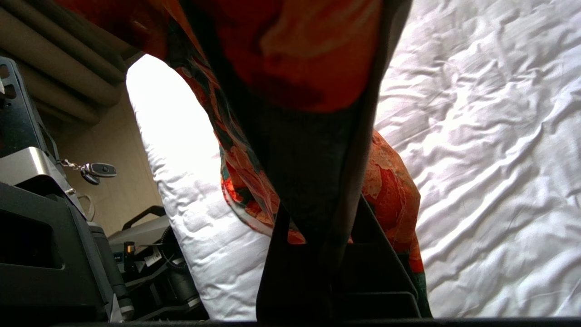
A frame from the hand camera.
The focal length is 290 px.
(1) How far is the point at (99, 156) from me, looking through this camera?
Solution: 145.5 cm
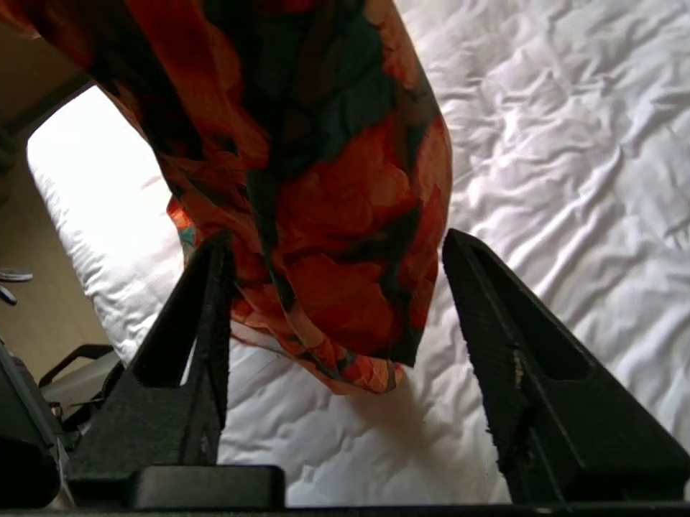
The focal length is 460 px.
(2) How far is the point at (652, 396) from me, looking through this camera?
Solution: 60.6 cm
